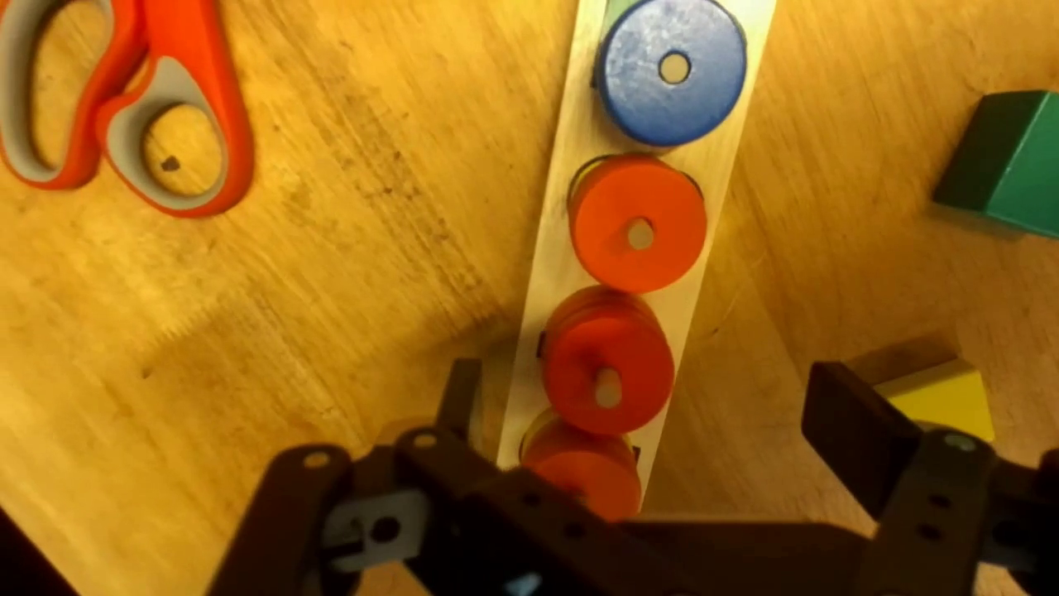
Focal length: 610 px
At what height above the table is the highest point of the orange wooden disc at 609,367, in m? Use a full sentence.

Measured up from the table, the highest point of the orange wooden disc at 609,367 is at 0.053 meters.

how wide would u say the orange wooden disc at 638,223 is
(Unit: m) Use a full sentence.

The orange wooden disc at 638,223 measures 0.036 meters across.

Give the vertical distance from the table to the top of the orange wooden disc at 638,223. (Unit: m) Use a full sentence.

The top of the orange wooden disc at 638,223 is 0.042 meters above the table.

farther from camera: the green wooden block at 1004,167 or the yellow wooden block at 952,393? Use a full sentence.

Of the green wooden block at 1004,167 and the yellow wooden block at 952,393, the one sitting further away is the yellow wooden block.

